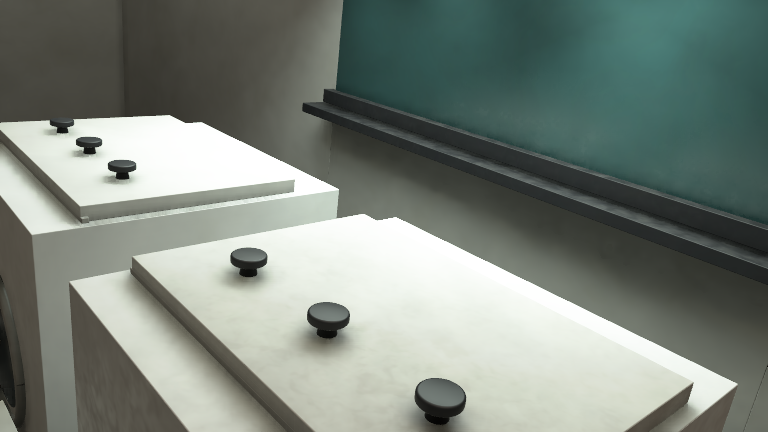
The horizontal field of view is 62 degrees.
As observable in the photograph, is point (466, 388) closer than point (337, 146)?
Yes

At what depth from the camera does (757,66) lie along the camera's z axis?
137.4 cm

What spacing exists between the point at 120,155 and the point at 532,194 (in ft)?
3.535

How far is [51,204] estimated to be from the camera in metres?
1.336

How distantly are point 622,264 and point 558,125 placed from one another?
1.359 ft

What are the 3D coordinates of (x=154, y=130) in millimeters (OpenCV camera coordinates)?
(-672, -250, 1870)

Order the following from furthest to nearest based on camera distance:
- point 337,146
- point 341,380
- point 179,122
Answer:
1. point 337,146
2. point 179,122
3. point 341,380

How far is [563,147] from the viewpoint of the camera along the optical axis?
1.762m

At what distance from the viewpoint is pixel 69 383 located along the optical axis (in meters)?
1.333

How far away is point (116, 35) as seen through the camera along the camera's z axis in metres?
4.084

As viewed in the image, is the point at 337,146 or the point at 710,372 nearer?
the point at 710,372

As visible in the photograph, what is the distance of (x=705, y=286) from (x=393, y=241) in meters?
0.823

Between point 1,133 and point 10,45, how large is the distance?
8.086 ft

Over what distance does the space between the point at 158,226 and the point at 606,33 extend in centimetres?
118.1

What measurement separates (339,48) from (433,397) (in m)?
1.917

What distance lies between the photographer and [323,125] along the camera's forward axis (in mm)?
2621

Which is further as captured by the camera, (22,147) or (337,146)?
(337,146)

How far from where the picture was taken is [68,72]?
396.9cm

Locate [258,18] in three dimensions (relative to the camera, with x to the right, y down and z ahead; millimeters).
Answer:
(-565, -889, 2873)

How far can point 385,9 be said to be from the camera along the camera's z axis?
221.4 centimetres

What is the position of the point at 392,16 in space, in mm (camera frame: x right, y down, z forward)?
(29, -686, 2193)

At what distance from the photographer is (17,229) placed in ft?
4.167

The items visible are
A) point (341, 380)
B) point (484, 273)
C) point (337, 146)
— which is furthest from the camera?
point (337, 146)
